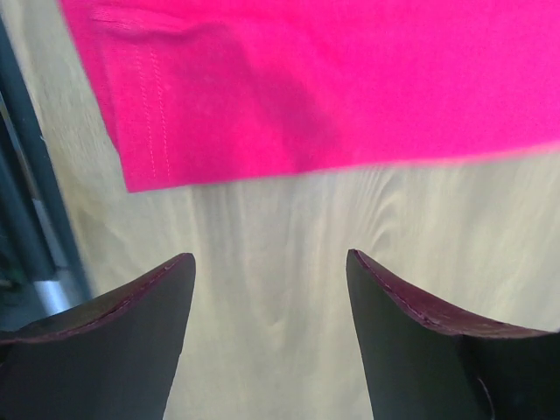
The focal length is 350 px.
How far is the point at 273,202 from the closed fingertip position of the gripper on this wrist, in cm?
6.3

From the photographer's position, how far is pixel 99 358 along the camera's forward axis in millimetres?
72

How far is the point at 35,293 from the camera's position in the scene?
0.712 ft

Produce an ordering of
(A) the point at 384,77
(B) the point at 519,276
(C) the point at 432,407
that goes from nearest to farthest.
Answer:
(C) the point at 432,407 < (A) the point at 384,77 < (B) the point at 519,276

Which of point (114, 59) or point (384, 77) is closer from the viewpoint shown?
point (114, 59)

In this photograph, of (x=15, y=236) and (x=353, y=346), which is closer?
(x=15, y=236)

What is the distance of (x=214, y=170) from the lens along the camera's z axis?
0.619 feet

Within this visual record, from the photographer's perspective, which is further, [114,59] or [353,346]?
[353,346]

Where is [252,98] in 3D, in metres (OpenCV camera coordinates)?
(-0.015, -0.057, 0.173)

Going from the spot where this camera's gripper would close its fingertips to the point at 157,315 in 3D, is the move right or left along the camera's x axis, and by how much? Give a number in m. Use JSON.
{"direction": "left", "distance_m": 0.032}

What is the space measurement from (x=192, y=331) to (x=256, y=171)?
0.436 ft

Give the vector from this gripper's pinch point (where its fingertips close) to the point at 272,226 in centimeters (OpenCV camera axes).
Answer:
(0.0, -1.1, 6.6)

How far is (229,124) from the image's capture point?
0.582 ft

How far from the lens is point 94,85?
0.162 meters

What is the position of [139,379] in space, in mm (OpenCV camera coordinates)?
(-38, 45, 92)

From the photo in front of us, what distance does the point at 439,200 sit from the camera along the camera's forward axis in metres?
0.223

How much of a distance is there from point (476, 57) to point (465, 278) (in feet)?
0.524

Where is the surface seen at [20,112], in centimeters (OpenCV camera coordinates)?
(-13.1, -5.0, 17.1)

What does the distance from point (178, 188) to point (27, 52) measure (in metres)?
0.091

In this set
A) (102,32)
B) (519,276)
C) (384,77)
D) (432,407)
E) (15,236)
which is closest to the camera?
(432,407)

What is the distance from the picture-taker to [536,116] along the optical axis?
199 mm

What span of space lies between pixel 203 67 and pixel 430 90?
11.9cm

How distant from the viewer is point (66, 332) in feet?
0.215

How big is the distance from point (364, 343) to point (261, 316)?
0.464ft

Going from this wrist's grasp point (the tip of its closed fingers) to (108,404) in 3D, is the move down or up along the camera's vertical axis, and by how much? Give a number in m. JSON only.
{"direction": "down", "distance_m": 0.024}

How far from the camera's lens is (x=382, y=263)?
24.2 centimetres
